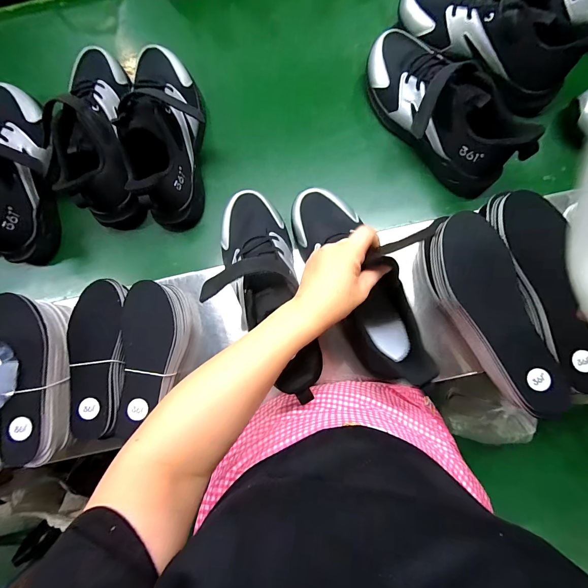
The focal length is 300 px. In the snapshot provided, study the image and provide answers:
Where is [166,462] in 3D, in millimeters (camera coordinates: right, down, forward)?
(-95, 125, 225)

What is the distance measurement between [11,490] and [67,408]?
3.267ft

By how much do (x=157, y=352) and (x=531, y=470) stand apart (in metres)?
1.46

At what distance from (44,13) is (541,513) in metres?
2.01

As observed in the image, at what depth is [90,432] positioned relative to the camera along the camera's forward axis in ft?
1.45

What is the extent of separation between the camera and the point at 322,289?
0.29 metres

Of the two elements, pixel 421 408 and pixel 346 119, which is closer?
pixel 421 408

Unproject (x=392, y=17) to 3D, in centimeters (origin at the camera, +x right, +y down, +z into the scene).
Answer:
(17.1, -48.3, 52.7)

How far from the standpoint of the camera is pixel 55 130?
1.386 ft

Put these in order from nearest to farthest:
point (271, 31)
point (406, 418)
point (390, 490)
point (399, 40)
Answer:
point (390, 490)
point (406, 418)
point (399, 40)
point (271, 31)

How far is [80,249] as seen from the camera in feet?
1.71

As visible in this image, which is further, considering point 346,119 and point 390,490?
point 346,119

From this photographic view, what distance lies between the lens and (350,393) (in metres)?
0.38

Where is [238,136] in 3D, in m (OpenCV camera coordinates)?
(-0.095, -0.271, 0.519)

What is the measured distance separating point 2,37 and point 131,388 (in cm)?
72.0

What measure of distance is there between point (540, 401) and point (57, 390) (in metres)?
0.62

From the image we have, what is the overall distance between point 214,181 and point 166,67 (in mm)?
184

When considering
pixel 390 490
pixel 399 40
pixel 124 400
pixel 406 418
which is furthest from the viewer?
pixel 399 40

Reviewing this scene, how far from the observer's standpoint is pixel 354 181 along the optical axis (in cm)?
50.5

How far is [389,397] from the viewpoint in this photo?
39.3 cm

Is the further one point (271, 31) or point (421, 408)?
point (271, 31)

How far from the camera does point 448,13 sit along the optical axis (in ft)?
1.50

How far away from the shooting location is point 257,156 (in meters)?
0.51
